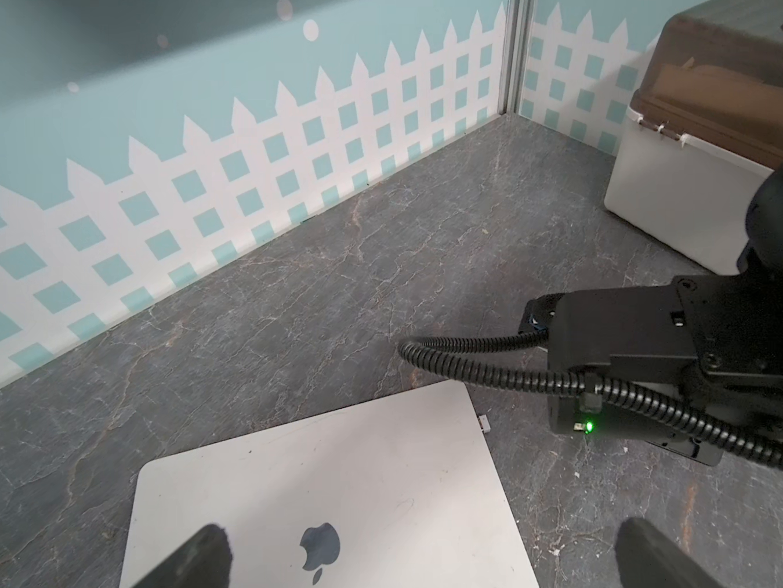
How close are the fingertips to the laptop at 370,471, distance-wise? Approximately 0.264 m.
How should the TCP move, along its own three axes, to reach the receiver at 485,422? Right: 0.062 m / down: 0.155 m / forward: 0.229 m.
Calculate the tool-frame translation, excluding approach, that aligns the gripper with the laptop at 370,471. Left: 0.044 m / down: 0.175 m.
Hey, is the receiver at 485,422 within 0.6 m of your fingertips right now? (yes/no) Yes.
